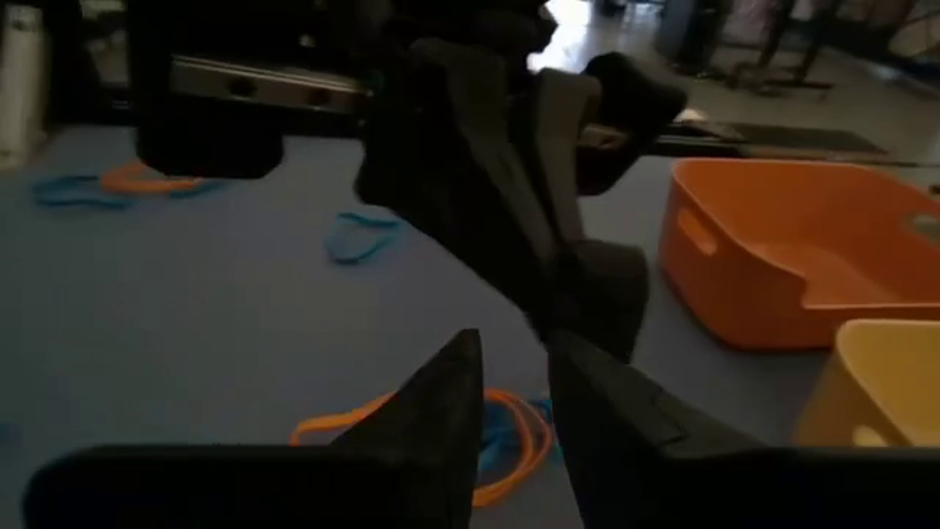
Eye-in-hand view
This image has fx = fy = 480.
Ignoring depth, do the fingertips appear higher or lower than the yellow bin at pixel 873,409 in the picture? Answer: In the picture, the fingertips appear higher than the yellow bin at pixel 873,409.
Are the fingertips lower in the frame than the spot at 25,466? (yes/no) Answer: No.
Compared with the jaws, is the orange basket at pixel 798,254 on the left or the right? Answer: Easy: right.
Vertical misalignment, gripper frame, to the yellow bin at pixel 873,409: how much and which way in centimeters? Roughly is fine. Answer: 7 cm down in the wrist view.
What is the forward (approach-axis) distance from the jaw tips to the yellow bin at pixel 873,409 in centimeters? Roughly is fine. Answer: I'd say 6 cm.
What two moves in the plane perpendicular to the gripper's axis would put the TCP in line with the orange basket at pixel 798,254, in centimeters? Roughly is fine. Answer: Move the gripper 27 cm right and 8 cm down.
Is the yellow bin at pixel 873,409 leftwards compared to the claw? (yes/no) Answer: No
